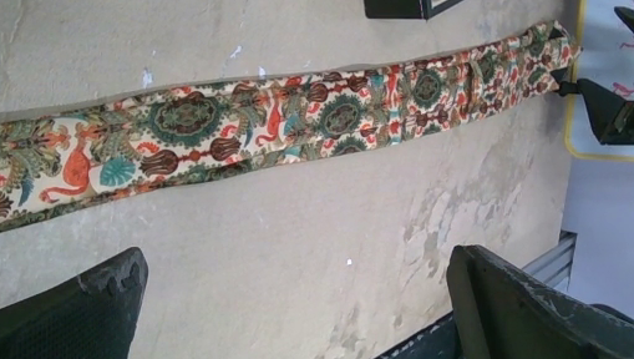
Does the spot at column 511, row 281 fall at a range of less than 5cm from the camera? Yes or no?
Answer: No.
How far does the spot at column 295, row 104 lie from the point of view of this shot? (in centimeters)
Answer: 31.0cm.
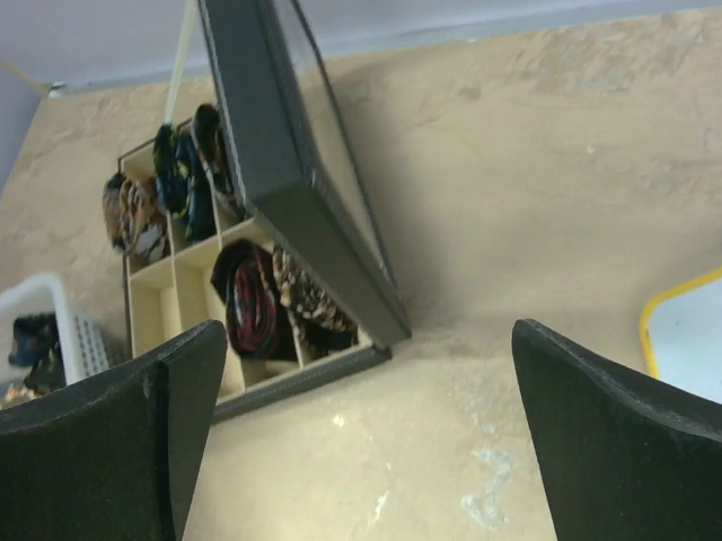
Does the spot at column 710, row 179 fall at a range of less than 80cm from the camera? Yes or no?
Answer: Yes.
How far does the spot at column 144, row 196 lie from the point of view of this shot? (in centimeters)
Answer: 53.2cm.
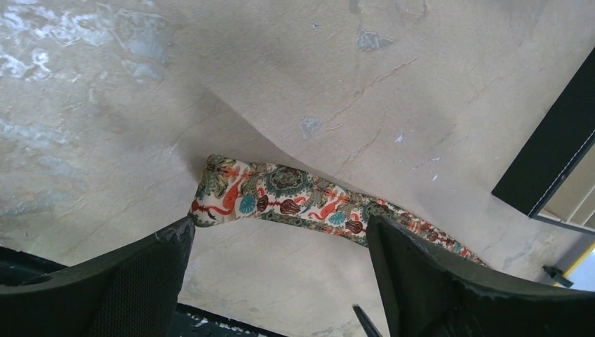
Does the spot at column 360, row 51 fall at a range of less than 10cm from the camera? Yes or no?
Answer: No.
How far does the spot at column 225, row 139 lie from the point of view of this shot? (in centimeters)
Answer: 19.8cm.
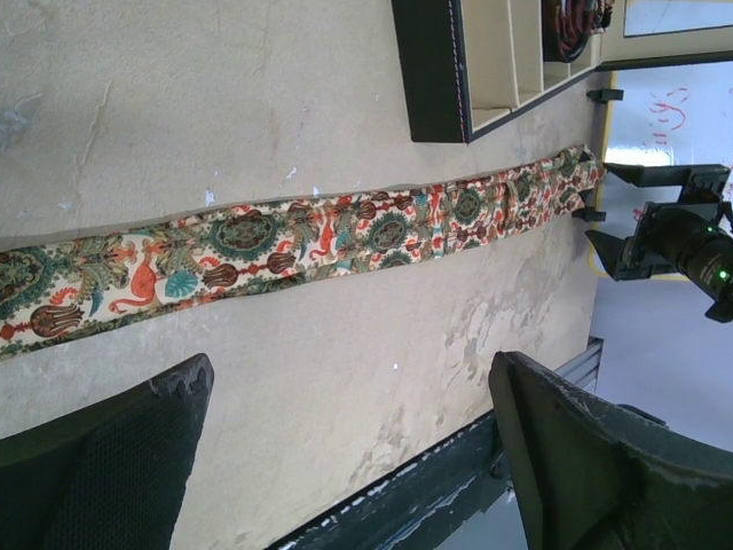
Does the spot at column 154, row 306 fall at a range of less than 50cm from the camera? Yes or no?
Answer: Yes.
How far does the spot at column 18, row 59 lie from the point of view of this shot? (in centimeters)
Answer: 18.2cm.
